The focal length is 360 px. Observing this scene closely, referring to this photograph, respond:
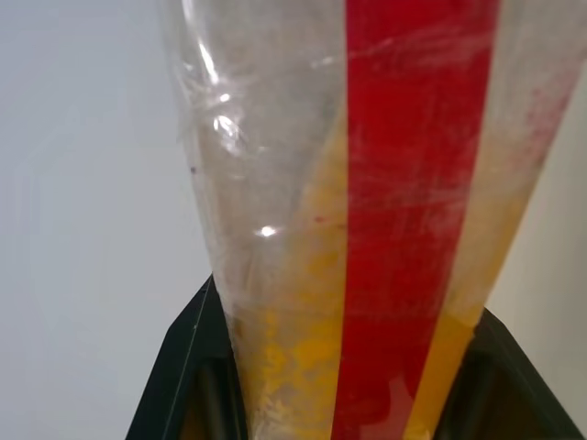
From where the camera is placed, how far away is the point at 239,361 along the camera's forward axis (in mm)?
66

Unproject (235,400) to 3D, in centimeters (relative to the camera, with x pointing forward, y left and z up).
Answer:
(6.4, 1.1, -3.2)

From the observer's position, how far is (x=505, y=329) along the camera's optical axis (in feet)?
0.25

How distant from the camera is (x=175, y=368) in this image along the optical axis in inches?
2.40

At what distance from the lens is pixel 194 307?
7.3 cm

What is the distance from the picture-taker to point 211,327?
65mm

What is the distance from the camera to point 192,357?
0.06 meters

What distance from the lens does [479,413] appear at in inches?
2.53

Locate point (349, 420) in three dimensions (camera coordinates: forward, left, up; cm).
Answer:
(6.5, -1.0, -3.6)

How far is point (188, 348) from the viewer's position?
0.208ft

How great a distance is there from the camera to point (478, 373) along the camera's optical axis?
0.07 metres
